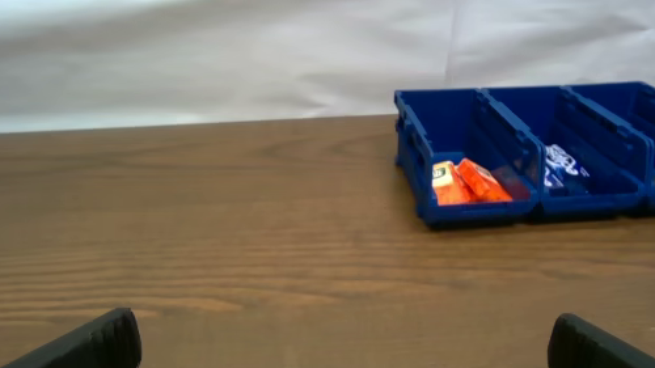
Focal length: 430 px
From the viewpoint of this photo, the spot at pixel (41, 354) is 8 cm away.
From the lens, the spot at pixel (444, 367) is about 27 cm away.
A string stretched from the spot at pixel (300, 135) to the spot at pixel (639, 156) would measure 38 cm.
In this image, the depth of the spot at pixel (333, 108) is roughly 60 cm.
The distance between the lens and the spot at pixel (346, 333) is 30 cm.
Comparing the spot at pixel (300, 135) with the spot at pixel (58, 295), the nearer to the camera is the spot at pixel (58, 295).
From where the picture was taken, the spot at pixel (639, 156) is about 37 cm away.
